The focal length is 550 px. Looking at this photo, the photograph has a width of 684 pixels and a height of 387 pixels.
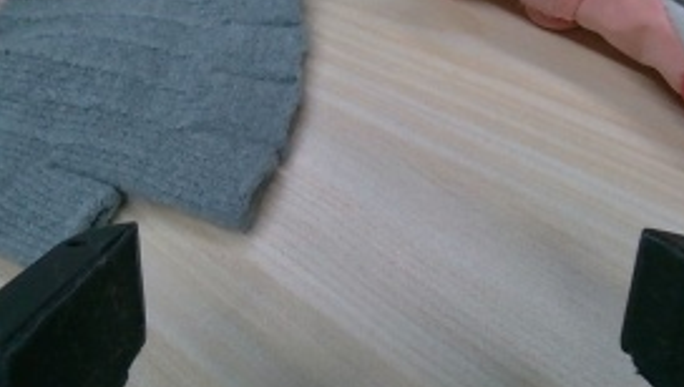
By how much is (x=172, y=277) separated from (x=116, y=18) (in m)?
0.10

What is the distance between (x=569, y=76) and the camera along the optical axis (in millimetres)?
164

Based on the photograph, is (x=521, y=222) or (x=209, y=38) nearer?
(x=521, y=222)

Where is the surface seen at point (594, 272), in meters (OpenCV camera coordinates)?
(0.061, 0.019, 0.133)

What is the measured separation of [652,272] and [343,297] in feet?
0.23

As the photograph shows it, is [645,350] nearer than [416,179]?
Yes

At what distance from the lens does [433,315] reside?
0.427 feet

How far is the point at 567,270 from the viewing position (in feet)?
0.44

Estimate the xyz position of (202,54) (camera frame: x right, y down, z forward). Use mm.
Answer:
(-44, -43, 170)

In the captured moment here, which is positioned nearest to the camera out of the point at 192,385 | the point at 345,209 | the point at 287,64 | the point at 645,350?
the point at 645,350

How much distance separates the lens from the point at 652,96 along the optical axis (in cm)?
15.9

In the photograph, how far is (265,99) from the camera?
15.9cm

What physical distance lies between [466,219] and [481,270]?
14mm

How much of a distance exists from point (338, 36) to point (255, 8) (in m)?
0.03

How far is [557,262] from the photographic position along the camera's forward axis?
13.5 centimetres

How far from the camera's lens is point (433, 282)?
0.440ft

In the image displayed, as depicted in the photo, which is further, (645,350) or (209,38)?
(209,38)

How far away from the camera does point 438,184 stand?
0.15 metres

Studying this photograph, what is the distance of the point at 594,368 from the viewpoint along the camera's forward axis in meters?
0.12

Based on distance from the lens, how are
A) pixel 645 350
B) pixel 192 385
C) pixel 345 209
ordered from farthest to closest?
1. pixel 345 209
2. pixel 192 385
3. pixel 645 350

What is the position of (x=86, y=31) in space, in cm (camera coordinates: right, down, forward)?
(-8.4, -5.3, 17.9)

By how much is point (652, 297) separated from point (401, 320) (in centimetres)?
5.8

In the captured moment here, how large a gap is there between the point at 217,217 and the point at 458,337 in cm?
6.7
